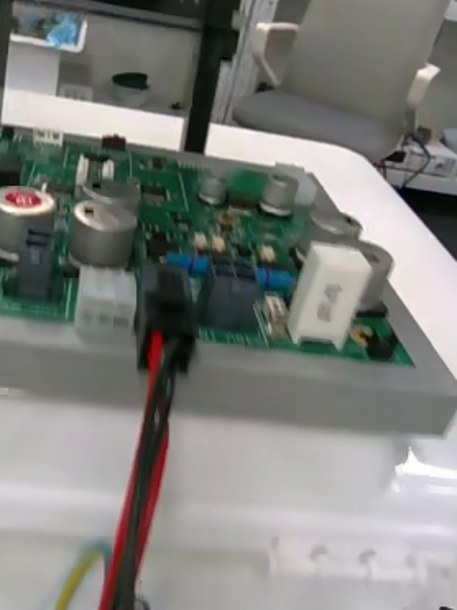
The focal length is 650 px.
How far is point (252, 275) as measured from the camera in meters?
0.165

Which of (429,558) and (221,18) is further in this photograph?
(221,18)

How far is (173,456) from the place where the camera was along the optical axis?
0.548ft

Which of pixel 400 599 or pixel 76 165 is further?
pixel 76 165

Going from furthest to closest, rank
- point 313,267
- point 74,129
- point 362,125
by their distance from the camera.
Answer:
point 362,125, point 74,129, point 313,267

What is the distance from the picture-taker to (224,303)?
162mm

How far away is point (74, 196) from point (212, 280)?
0.083m

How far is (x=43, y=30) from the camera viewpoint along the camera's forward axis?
8.286 ft

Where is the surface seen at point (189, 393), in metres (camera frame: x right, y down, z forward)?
(-0.009, 0.021, 0.154)

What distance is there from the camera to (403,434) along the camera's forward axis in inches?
6.67

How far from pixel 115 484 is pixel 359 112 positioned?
2207 millimetres

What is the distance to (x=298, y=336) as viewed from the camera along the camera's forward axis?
0.165m

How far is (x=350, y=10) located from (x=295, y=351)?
94.45 inches

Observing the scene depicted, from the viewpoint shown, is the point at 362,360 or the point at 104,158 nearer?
the point at 362,360

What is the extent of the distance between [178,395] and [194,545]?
0.189 feet

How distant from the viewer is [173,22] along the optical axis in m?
0.277

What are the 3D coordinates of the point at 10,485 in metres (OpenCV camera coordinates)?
(-0.057, 0.047, 0.161)

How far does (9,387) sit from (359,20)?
2.397m

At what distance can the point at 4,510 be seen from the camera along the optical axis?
16.4 centimetres

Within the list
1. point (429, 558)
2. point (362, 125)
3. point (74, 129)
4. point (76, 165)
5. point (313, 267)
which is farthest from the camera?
point (362, 125)

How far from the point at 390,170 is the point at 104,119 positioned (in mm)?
2465

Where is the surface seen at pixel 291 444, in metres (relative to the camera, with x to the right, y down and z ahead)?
(0.017, 0.037, 0.172)

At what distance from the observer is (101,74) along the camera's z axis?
9.478 ft
